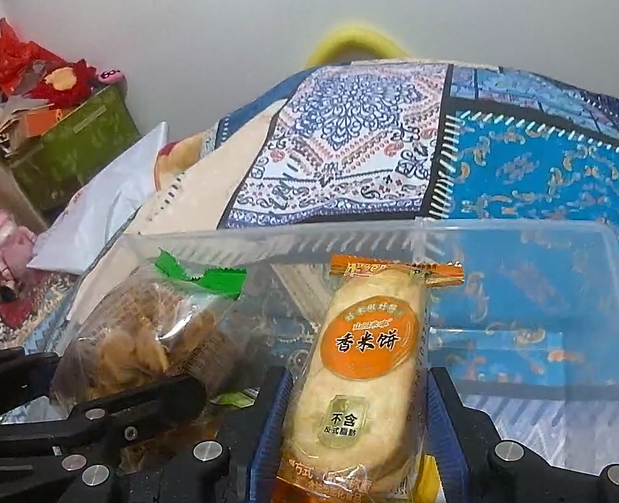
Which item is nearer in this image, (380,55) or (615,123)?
(615,123)

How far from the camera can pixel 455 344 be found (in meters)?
0.179

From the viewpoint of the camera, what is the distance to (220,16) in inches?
44.38

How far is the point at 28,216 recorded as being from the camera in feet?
4.452

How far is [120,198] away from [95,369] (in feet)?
2.379

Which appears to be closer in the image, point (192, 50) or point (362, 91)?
point (362, 91)

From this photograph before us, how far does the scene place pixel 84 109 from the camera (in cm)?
126.3

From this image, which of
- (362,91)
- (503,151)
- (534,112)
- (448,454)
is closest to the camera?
(448,454)

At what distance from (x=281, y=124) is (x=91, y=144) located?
1.292m

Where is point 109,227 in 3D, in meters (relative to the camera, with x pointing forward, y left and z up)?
(0.724, 0.417, 0.057)

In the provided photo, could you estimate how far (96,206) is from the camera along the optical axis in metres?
0.769

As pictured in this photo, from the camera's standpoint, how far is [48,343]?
13.42 inches

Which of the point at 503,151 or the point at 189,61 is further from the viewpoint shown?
the point at 189,61

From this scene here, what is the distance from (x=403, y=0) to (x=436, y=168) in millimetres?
958

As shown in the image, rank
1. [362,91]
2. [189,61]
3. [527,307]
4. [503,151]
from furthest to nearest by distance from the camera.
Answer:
[189,61], [362,91], [503,151], [527,307]

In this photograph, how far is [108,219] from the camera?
2.407 ft

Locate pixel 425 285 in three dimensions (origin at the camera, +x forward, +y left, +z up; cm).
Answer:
(12.6, -3.9, -1.1)

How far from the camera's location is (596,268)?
110 mm

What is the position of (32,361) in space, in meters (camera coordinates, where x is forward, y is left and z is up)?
(0.132, 0.124, -0.044)

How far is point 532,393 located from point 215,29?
1.399 m

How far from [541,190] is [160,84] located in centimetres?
151.8

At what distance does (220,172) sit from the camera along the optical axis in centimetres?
37.1

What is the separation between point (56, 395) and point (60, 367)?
1.4 centimetres
